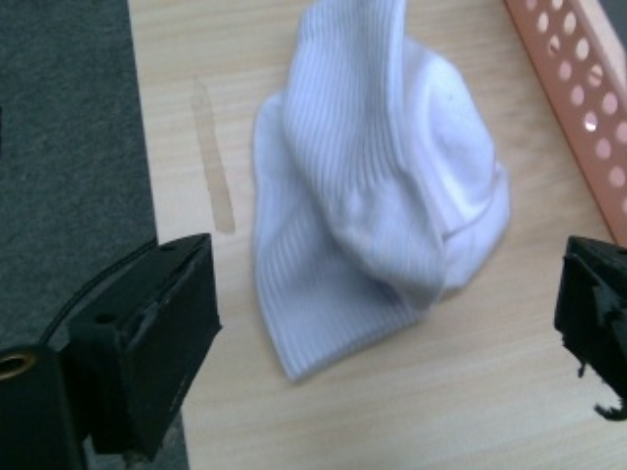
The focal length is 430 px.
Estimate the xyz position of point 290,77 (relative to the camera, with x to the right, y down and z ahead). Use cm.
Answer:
(-1.0, -7.3, 19.9)

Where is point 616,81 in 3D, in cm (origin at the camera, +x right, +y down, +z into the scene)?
(13.0, -6.6, 17.2)

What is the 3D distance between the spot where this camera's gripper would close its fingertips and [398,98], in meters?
0.07

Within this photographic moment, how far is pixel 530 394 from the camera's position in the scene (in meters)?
0.18

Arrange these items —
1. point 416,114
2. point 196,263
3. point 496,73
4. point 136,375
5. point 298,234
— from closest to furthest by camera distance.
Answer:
point 136,375
point 196,263
point 416,114
point 298,234
point 496,73

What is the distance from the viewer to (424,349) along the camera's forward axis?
7.59 inches

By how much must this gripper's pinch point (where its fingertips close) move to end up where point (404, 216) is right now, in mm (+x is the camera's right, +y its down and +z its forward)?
(15, -14, 43)

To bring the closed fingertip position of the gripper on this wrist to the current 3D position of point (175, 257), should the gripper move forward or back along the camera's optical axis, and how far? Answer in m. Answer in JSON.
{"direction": "back", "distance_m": 0.025}

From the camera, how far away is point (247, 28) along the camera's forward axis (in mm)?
243

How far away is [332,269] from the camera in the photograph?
0.641 feet

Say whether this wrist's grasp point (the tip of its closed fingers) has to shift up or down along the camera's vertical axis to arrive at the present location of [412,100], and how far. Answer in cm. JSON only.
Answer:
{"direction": "up", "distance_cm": 6.3}

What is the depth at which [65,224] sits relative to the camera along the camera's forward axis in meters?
0.89

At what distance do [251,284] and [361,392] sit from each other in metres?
0.07

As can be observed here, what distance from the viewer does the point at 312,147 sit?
179 mm

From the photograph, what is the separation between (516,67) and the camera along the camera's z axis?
0.759 feet

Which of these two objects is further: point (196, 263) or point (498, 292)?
point (498, 292)

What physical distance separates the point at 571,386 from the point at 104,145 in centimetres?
97.0

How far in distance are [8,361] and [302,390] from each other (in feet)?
0.46

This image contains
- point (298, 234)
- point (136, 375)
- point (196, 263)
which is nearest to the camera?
point (136, 375)

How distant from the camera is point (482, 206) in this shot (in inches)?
7.23

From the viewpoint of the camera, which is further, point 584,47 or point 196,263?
point 584,47

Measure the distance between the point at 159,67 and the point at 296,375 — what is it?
17.7cm

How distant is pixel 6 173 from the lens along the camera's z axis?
0.93 m

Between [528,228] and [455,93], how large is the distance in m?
0.08

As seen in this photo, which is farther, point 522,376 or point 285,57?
point 285,57

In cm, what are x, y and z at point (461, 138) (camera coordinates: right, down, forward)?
(6.3, -4.2, 17.7)

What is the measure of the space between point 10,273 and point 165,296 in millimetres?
968
